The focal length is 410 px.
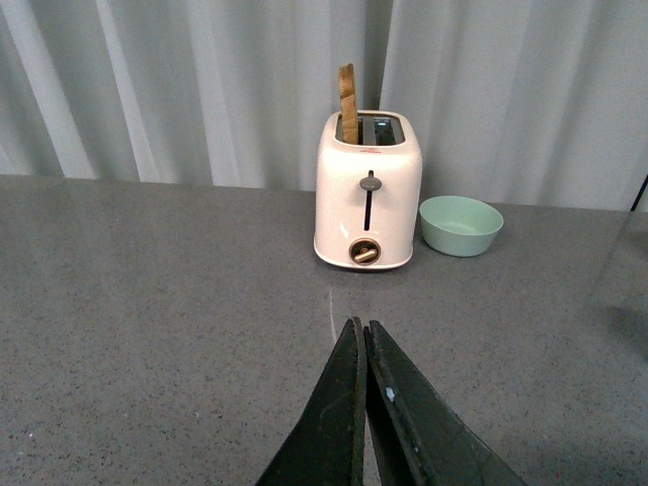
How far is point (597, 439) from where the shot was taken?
0.34 metres

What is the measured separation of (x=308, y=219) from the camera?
679mm

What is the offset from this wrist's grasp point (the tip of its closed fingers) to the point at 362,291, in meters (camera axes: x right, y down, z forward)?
(0.041, 0.032, 0.411)

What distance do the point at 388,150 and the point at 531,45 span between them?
321 millimetres

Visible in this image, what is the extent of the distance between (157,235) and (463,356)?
473 mm

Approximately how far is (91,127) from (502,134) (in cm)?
73.7

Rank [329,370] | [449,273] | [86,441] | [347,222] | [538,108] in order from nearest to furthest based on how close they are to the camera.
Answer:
[329,370] → [86,441] → [347,222] → [449,273] → [538,108]

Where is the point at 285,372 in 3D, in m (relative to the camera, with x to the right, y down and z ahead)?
(-0.038, 0.122, 0.399)

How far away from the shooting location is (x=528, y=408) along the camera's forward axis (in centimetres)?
36.7

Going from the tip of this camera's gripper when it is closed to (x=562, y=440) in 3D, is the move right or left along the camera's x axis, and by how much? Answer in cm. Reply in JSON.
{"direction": "right", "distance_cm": 19.3}

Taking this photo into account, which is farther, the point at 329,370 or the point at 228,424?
the point at 228,424

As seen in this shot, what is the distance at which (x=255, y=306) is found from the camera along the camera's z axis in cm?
48.3

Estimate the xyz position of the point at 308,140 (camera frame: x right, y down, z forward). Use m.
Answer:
(-0.027, -0.190, 0.706)

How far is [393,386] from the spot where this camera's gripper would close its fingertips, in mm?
28

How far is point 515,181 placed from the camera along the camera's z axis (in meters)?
0.73

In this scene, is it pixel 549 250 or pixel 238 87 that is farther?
pixel 238 87

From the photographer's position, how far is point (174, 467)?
31.6 centimetres

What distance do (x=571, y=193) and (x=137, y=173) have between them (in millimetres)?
824

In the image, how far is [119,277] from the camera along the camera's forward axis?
1.734ft

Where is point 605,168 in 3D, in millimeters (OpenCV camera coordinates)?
(485, -138, 688)

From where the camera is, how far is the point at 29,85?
72.2 cm

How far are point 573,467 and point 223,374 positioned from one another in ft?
1.02

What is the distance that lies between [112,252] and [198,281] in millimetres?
159

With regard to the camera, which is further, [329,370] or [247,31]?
[247,31]

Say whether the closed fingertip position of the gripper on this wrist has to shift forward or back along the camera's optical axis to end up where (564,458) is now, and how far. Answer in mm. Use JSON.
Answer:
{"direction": "forward", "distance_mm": 224}

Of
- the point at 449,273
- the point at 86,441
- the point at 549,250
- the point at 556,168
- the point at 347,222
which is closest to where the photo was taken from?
the point at 86,441

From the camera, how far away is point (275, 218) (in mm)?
682
